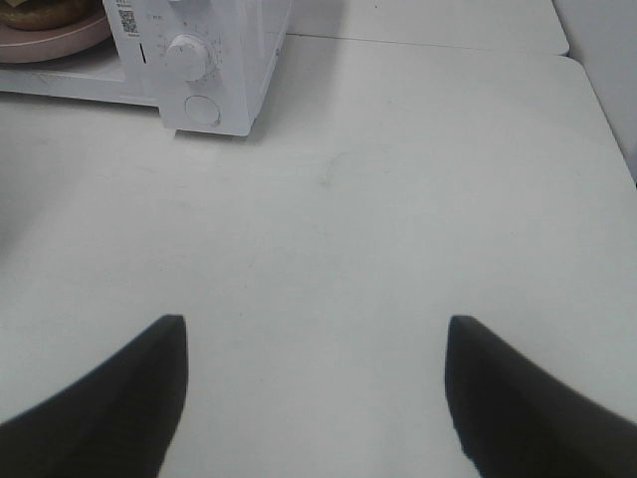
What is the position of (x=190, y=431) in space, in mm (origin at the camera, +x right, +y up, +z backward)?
(-87, -145, -342)

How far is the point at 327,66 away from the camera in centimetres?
64.7

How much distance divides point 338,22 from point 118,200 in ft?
1.38

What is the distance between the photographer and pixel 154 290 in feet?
1.36

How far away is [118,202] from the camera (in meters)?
0.48

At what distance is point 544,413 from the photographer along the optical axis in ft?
0.26

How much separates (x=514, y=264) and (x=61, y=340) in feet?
1.24

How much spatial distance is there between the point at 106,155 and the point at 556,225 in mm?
455

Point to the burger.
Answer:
(39, 13)

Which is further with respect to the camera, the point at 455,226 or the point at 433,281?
the point at 455,226

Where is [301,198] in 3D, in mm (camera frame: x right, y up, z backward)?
(-17, 21, -488)

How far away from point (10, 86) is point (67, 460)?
0.60 m

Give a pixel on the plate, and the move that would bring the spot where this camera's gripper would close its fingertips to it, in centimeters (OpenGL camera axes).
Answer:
(55, 39), offset (-26.9, 21.5, -39.2)

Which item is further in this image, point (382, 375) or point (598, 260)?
point (598, 260)

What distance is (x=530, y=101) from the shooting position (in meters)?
0.61

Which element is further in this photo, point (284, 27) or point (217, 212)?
point (284, 27)

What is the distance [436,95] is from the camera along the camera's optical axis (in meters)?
0.61

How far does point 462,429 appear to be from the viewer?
11.1 cm

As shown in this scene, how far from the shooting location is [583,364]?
1.248 feet
